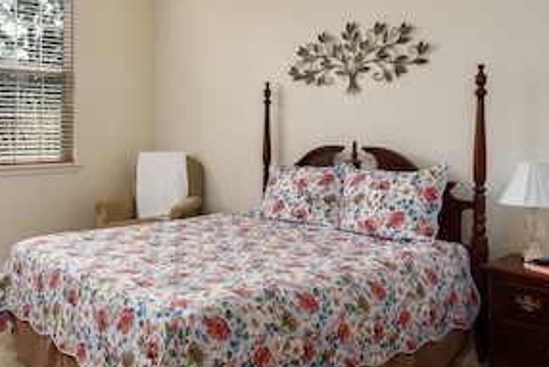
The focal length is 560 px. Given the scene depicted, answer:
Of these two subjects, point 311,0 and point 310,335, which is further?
point 311,0

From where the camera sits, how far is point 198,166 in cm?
481

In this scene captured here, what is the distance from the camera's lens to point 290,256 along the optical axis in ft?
9.30

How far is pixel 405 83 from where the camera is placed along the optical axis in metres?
3.74

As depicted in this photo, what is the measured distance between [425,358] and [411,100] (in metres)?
1.53

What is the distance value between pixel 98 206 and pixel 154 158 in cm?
64

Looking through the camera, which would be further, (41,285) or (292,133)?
(292,133)

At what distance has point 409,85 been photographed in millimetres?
3727

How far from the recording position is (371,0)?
384 centimetres

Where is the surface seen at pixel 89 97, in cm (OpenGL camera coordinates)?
(-162, 75, -465)

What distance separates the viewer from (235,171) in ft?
15.3

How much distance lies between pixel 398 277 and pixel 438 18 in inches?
65.4

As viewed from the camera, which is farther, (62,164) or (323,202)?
(62,164)

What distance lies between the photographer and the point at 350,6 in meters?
3.93

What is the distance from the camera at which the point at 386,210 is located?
3394 mm

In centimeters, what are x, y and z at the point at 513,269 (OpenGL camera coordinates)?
(107, -38, -298)

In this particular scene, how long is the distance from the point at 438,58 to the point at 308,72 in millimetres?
931

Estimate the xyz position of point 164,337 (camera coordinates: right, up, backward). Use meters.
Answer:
(-0.38, -0.51, -1.88)

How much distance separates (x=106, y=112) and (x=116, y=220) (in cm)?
100

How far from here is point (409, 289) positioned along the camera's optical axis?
2.88 metres

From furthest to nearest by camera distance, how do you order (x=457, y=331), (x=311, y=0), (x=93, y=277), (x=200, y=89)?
(x=200, y=89) → (x=311, y=0) → (x=457, y=331) → (x=93, y=277)

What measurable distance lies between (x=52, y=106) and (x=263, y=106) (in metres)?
1.77

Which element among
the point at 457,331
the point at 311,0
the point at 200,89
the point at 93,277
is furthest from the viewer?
the point at 200,89
